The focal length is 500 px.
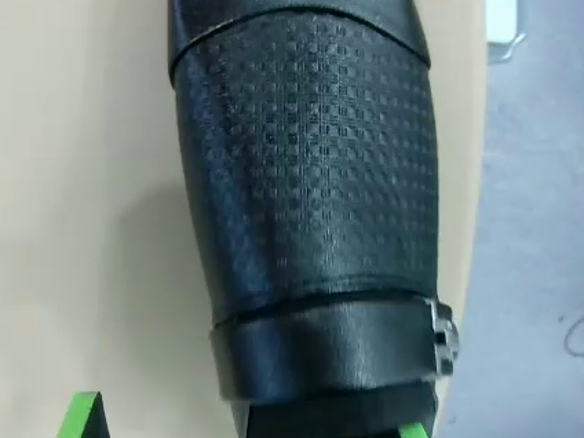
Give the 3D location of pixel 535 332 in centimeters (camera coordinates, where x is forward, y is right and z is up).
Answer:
(151.4, 82.4, -36.2)

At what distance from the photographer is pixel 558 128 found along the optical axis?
1.219 m

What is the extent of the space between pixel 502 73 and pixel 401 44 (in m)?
1.156

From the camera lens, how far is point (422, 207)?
5.67 inches

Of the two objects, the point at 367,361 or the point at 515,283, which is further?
the point at 515,283

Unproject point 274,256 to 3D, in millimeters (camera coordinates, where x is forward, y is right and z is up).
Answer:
(125, -4, -9)

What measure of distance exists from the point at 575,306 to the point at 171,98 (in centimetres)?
169.6

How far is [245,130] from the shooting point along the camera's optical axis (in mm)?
129

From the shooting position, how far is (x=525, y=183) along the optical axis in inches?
49.98

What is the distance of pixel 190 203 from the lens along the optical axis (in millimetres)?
143

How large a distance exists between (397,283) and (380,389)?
0.029 m

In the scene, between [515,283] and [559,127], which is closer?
[559,127]

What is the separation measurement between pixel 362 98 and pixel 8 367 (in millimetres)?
205

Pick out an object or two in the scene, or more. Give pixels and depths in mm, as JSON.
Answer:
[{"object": "shoe", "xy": [300, 192], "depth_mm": 126}]

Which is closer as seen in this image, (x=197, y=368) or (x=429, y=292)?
(x=429, y=292)

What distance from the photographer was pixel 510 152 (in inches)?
48.34

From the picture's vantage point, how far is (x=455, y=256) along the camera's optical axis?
22.1cm

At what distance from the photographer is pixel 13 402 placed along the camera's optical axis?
0.221m
